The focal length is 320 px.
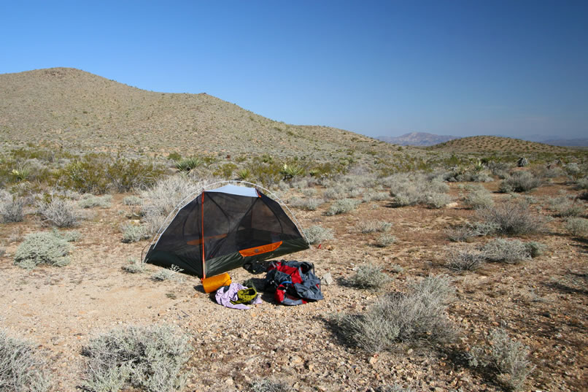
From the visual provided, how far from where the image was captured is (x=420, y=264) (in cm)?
582

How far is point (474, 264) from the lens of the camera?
17.6 ft

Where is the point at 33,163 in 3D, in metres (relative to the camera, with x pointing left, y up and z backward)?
(12.89, 1.62, -15.98)

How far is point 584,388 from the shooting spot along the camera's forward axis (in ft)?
8.77

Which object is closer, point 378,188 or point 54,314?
point 54,314

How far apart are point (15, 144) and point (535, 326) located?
126ft

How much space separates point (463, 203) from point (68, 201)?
12.3 meters

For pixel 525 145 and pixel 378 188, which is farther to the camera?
pixel 525 145

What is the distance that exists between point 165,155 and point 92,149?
696cm

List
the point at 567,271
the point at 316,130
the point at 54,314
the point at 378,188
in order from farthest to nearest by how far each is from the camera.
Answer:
the point at 316,130, the point at 378,188, the point at 567,271, the point at 54,314

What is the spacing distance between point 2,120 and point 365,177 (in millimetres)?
49969

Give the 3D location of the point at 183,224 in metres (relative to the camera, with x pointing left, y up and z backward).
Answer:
(2.17, -0.56, -6.35)

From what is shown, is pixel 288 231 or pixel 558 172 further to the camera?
pixel 558 172

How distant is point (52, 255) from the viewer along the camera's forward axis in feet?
19.6

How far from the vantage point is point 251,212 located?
6793 mm

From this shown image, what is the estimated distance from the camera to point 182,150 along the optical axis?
33844 mm

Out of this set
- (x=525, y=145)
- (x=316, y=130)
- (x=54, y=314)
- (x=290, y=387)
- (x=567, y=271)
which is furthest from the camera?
(x=316, y=130)

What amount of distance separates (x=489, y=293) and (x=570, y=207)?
20.0 feet

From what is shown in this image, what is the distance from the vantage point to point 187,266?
5754 millimetres

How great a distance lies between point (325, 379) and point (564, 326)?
9.12 feet

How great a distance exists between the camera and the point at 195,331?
390 centimetres

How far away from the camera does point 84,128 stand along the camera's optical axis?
43406mm

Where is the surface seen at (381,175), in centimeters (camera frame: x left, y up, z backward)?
(-515, 120, -1892)
